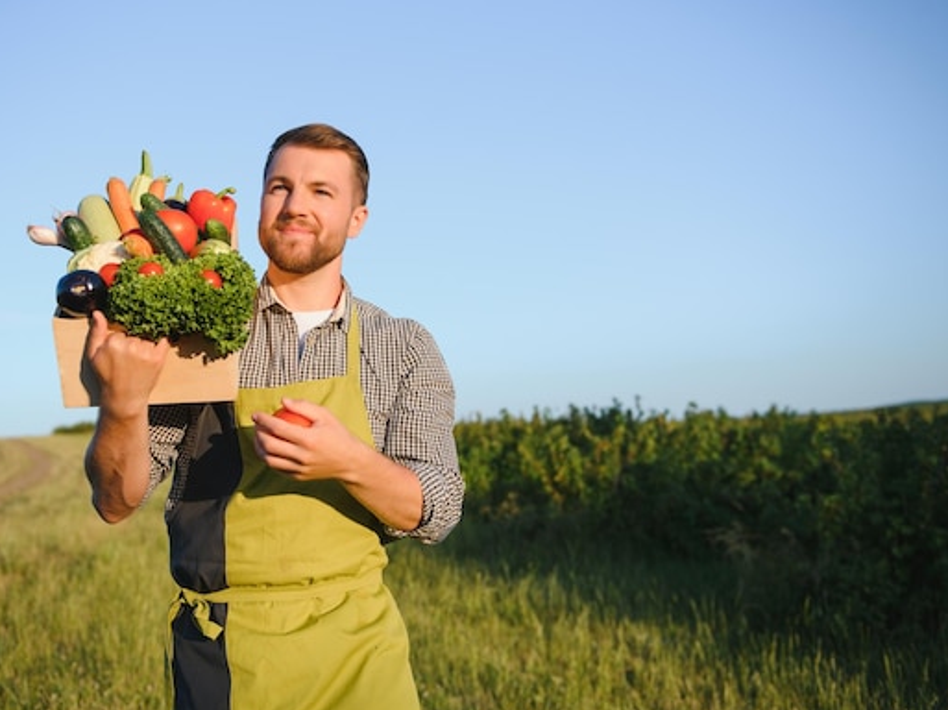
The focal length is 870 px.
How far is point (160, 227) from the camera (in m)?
2.404
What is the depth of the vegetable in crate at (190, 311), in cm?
224.4
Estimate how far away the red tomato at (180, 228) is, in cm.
249.8
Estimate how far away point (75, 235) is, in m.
2.560
